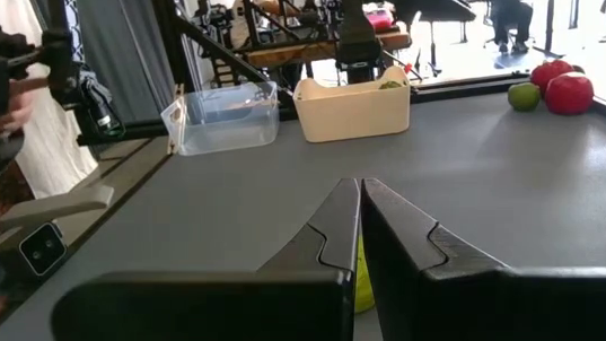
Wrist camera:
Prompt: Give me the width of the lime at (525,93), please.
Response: approximately 4.8 centimetres

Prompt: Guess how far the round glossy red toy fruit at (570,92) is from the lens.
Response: approximately 55.3 centimetres

